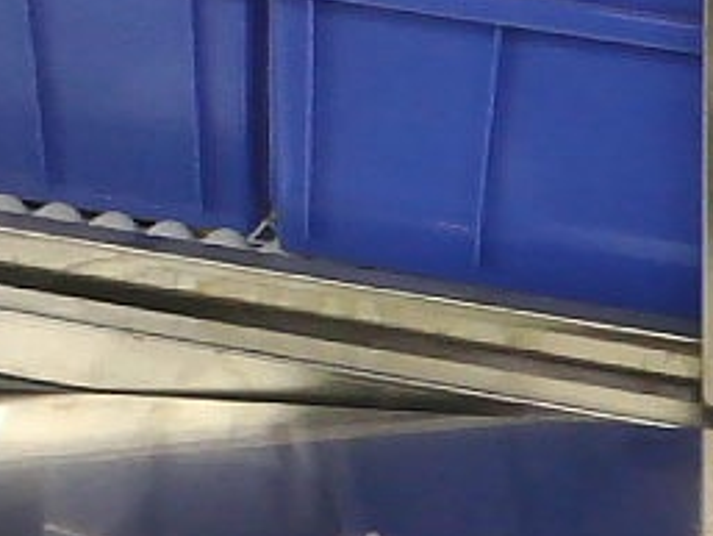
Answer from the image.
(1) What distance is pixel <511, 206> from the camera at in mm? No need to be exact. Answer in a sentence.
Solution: It's about 752 mm away.
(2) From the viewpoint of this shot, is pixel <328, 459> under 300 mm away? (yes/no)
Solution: No
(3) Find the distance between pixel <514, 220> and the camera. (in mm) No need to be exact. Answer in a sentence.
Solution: That's 754 mm.
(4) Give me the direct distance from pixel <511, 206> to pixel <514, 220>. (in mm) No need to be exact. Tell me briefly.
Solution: Straight line: 8 mm.
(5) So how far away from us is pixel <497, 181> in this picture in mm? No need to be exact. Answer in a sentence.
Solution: It's about 749 mm away.
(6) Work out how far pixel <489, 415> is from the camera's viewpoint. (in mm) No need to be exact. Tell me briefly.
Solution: Maybe 710 mm.
